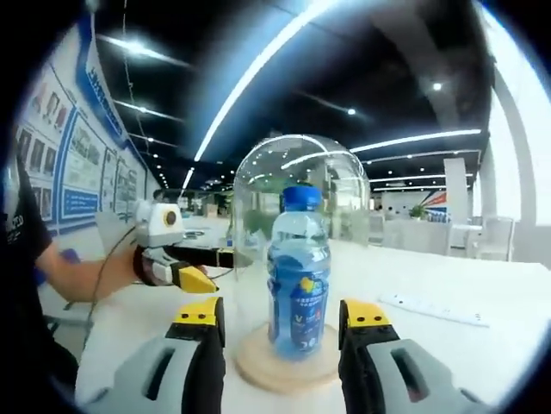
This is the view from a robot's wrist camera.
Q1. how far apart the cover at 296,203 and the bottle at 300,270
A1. about 7 cm

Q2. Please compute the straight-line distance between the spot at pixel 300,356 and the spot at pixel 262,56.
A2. about 228 cm

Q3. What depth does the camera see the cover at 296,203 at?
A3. about 18 cm

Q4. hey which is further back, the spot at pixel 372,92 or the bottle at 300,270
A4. the spot at pixel 372,92

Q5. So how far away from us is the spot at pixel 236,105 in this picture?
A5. about 277 cm

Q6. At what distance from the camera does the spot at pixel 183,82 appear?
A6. about 198 cm

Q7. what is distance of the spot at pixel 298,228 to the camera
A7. about 18 cm

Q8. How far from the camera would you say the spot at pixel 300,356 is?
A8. about 17 cm

